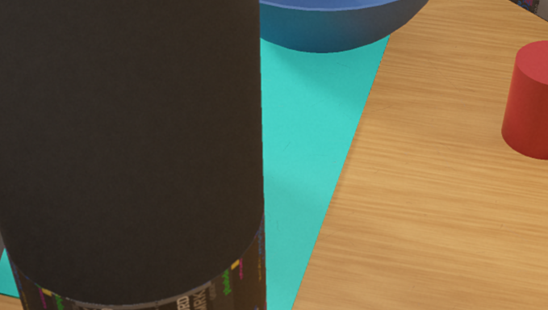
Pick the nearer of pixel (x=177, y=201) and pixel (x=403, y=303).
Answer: pixel (x=177, y=201)
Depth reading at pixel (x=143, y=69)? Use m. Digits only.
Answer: 0.220
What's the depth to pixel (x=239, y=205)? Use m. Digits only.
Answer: 0.270
